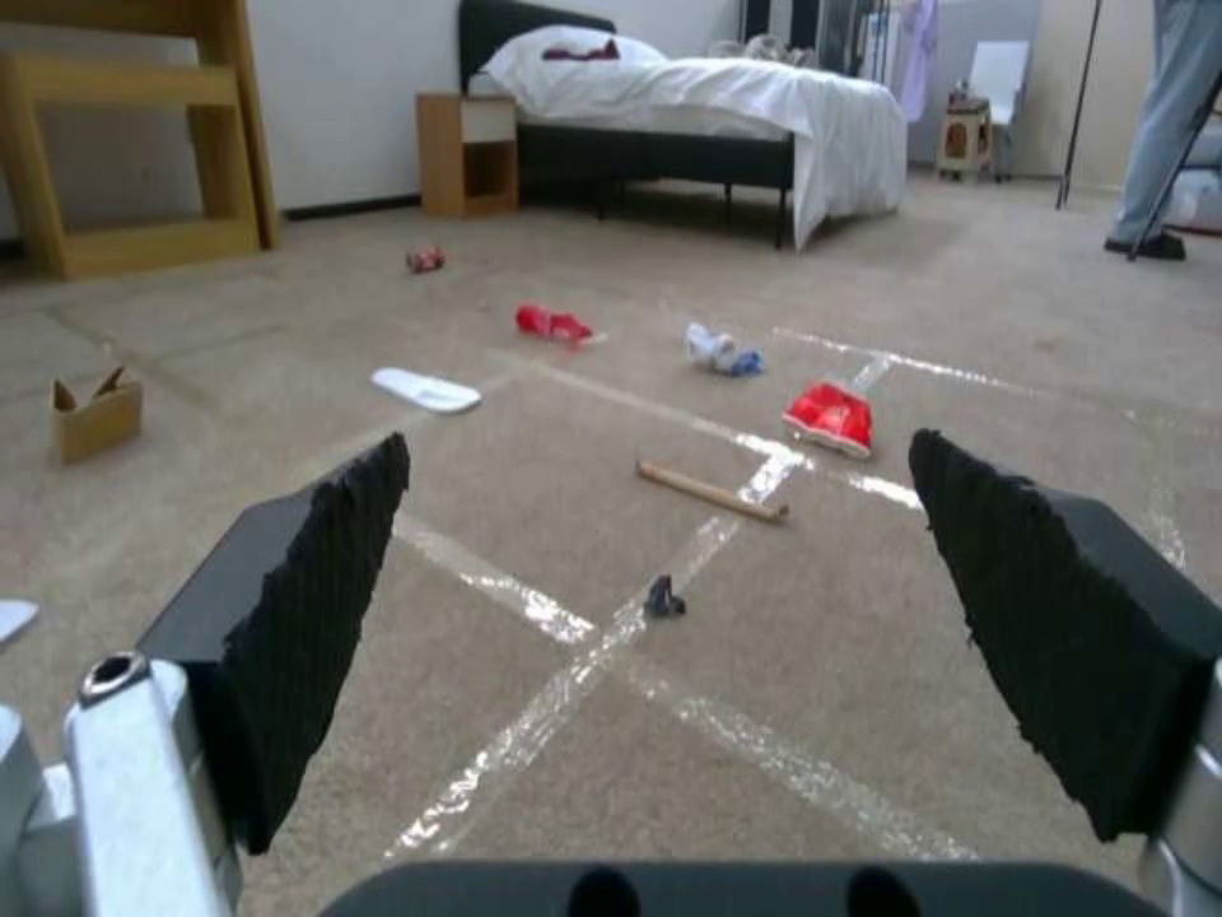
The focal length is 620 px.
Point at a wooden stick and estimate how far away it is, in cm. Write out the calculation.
Position in the image: (647, 469)
Edge pixels: (637, 470), (787, 516)
Apparent span = sqrt((787 - 637)^2 + (516 - 470)^2) = 157 px
Actual span: about 24.5 cm
Distance = focal length * actual span / apparent span = 620 * 24.5 / 157 = 96.8 cm
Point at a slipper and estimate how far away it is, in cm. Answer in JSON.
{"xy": [439, 396], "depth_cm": 123.8}
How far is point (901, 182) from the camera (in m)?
3.713
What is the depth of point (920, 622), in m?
0.745
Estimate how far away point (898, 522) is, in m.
0.919
